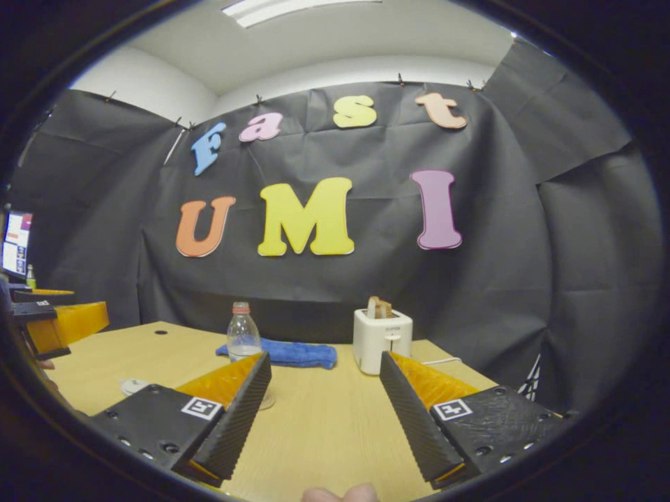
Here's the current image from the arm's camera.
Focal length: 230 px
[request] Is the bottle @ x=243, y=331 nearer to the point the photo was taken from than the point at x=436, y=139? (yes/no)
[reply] Yes.
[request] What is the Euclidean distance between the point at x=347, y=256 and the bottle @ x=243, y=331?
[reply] About 44.2 cm.
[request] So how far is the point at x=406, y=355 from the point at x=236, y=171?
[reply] About 106.6 cm.
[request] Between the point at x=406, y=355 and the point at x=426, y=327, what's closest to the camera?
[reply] The point at x=406, y=355.
